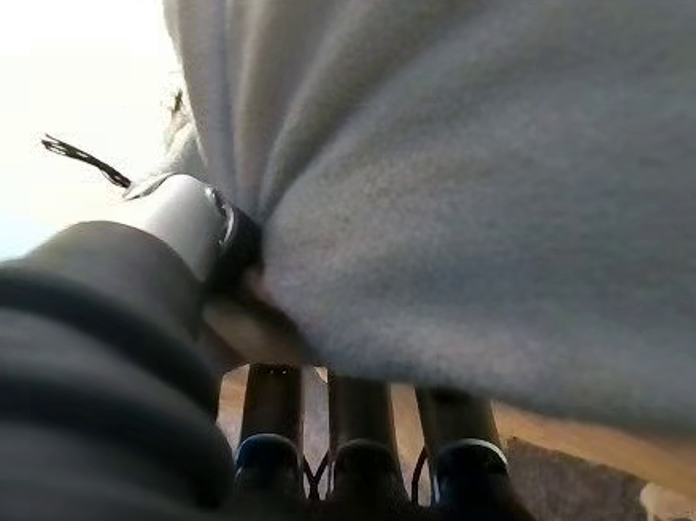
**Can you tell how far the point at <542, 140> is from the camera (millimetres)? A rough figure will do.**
80 mm.

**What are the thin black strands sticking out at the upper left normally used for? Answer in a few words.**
Carrying electrical power or signals

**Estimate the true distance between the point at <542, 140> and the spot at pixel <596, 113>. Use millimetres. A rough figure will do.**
8 mm.

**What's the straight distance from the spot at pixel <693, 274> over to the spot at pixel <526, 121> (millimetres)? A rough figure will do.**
31 mm.

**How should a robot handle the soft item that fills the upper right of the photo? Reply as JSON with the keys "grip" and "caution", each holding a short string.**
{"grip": "pinch a fold firmly between the fingers", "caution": "move slowly so it doesn't snag or slip"}

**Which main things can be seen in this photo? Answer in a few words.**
Grey cloth, dark robot fingers, loose wires, wooden surface

